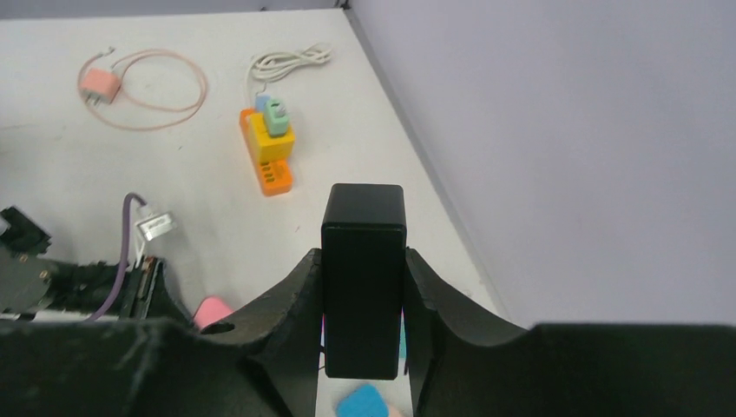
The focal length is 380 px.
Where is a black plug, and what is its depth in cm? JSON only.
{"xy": [363, 278], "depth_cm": 13.8}
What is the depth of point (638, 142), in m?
0.422
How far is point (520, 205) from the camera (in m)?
0.597
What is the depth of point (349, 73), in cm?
79.6
